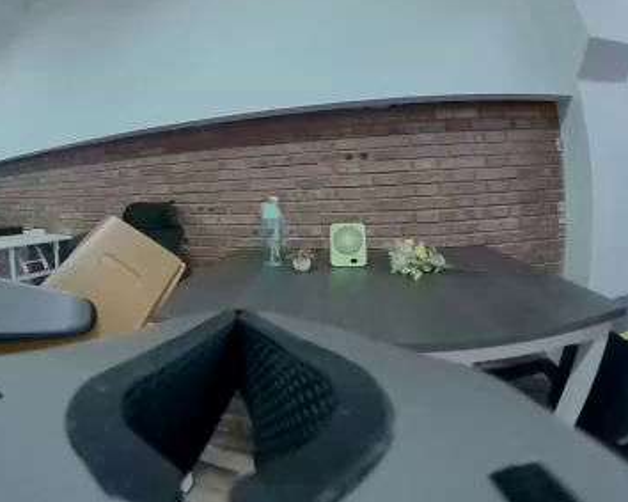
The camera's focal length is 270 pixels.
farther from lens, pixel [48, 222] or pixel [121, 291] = Pixel [48, 222].
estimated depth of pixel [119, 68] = 1.06 meters.
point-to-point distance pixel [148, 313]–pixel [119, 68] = 1.75 meters.
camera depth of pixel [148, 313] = 0.17 meters.
